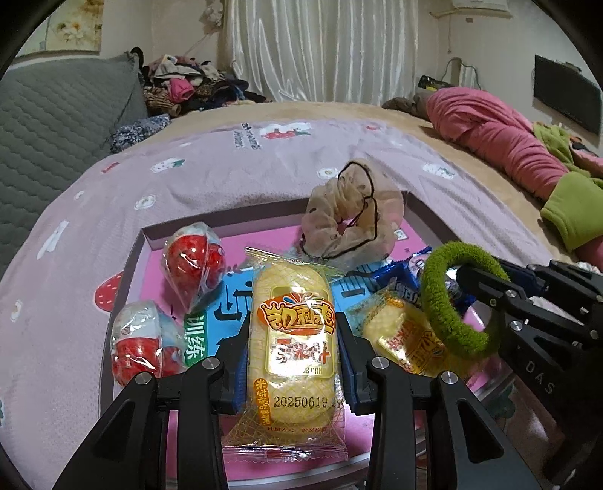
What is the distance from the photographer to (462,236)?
0.761ft

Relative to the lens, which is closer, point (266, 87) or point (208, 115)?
point (208, 115)

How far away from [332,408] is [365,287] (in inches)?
4.84

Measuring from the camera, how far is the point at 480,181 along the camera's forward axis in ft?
1.272

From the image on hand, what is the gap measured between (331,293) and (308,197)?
144 mm

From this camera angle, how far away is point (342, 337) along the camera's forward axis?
9.6 centimetres

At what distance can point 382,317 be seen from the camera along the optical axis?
0.136 meters

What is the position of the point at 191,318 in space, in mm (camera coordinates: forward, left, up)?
(166, 84, -47)

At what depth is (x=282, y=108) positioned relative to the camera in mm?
923

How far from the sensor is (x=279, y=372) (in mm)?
80

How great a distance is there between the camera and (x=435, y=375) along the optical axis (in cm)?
10.4

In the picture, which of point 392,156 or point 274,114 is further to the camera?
point 274,114

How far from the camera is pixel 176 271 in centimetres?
14.8

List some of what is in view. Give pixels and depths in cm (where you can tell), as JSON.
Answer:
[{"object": "green tie", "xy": [437, 302]}, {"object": "shallow pink-lined box", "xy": [151, 236], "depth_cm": 20.6}, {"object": "yellow rice-cake packet", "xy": [292, 302], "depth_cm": 10.1}, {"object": "blue packet", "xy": [400, 275], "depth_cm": 16.8}]

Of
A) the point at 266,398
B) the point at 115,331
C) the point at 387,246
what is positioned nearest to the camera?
the point at 266,398

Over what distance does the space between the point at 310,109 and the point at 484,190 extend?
86.4cm

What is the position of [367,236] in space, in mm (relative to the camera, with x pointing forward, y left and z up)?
(184, -56, 17)

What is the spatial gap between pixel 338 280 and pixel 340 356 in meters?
0.104
